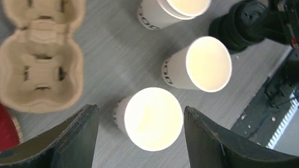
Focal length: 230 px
<question>What left-right shift would put the TCP in line with the carrier at <41, 31>?
1. left: 13.2 centimeters 2. right: 13.2 centimeters</question>
<answer>1</answer>
<question>would 10 centimeters of forward travel leave the gripper short of the carrier at <41, 31>
1. No 2. Yes</question>
<answer>2</answer>
